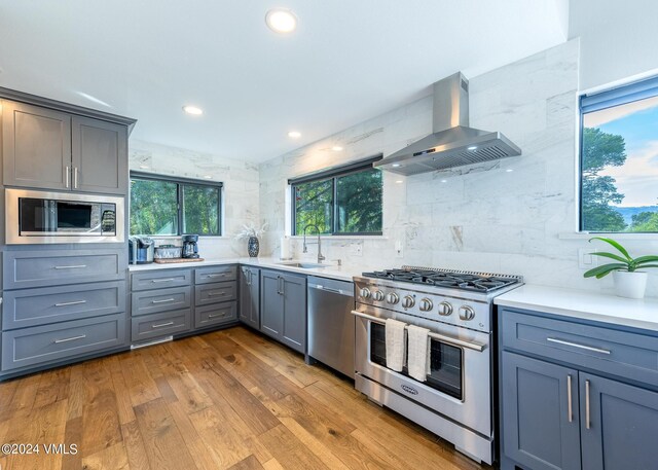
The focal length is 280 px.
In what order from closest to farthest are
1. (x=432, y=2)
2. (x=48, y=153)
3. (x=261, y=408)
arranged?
(x=432, y=2) < (x=261, y=408) < (x=48, y=153)

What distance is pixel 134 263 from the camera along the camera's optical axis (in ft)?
10.6

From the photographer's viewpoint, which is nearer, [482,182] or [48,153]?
[482,182]

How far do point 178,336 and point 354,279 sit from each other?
2.40 m

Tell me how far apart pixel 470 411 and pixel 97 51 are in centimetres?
311

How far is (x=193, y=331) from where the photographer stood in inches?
132

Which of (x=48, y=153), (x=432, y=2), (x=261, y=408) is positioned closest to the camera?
(x=432, y=2)

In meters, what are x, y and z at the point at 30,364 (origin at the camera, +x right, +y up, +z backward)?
(-2.54, -1.10, -2.40)

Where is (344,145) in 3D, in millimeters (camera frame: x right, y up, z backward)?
(178, 1000, -3158)

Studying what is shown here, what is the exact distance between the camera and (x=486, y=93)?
6.82 feet

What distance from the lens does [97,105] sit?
8.42 ft

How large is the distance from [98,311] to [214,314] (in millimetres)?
1139

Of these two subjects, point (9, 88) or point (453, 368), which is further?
point (9, 88)

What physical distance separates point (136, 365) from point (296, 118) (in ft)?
9.21

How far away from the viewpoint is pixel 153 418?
186 cm

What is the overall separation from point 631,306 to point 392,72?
193 centimetres

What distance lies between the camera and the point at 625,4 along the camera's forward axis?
63.1 inches

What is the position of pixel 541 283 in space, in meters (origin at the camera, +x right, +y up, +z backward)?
(1.37, -0.31, -1.82)

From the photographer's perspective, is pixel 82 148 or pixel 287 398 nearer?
pixel 287 398

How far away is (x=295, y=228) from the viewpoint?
13.4 feet

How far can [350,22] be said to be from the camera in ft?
5.17

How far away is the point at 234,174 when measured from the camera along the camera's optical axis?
14.3 feet

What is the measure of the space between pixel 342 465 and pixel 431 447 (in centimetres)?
52
